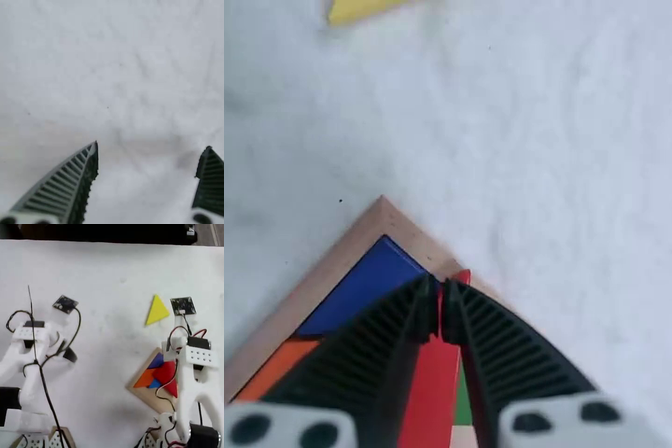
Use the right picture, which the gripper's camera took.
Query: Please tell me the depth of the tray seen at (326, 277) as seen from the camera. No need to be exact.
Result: 17 centimetres.
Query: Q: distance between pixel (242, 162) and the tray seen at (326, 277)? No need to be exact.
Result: 5 centimetres.
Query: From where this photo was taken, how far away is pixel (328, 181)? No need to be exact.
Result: 16 centimetres.
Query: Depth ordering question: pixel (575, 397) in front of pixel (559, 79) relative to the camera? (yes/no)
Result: Yes.
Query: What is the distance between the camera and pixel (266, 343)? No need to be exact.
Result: 17 centimetres.
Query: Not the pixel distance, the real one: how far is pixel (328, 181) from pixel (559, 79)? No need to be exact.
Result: 9 centimetres.
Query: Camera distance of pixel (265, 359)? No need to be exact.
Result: 17 centimetres.
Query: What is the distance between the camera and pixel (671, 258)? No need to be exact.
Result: 17 centimetres.
